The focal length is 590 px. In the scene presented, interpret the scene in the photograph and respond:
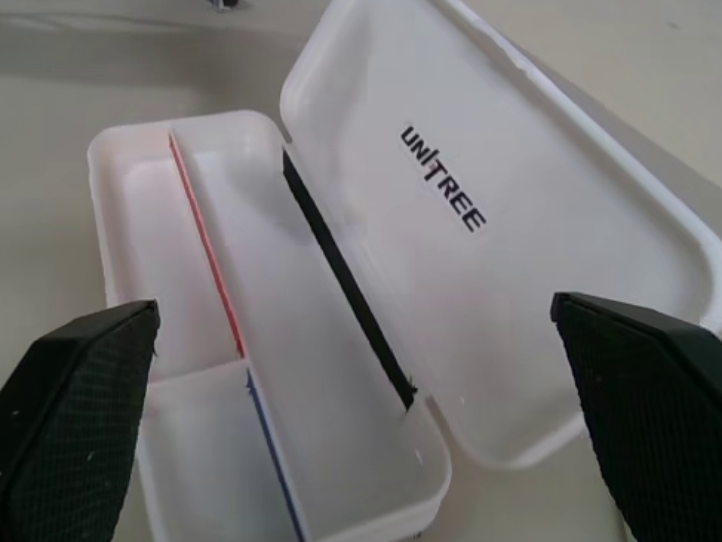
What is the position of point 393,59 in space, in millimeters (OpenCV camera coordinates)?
(13, -82, 229)

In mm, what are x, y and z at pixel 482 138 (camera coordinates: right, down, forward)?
(39, -43, 193)

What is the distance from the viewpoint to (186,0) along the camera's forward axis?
377mm

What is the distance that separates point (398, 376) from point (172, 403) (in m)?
0.074

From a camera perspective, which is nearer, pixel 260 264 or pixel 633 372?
pixel 633 372

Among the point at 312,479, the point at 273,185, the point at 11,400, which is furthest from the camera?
the point at 273,185

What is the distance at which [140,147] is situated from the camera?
0.258 meters

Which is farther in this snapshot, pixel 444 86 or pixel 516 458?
pixel 444 86

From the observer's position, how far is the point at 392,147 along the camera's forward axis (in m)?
0.225

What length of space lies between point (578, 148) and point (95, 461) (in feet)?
0.479

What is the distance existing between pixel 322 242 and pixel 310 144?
0.050 meters

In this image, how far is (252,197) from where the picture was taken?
0.257m

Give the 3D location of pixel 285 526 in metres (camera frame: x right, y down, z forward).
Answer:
(-0.022, 0.075, 0.170)

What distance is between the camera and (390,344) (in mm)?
199

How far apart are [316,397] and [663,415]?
13.7 centimetres

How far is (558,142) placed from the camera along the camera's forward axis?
17.2 cm

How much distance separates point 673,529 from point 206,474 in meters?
0.137

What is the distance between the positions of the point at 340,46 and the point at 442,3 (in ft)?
0.199

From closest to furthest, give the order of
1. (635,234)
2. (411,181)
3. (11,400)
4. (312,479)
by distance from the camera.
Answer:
(11,400)
(635,234)
(312,479)
(411,181)

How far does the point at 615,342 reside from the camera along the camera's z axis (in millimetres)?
86

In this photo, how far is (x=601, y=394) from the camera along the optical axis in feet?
0.296

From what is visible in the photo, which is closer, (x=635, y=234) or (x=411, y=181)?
(x=635, y=234)

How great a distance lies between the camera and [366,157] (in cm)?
23.4
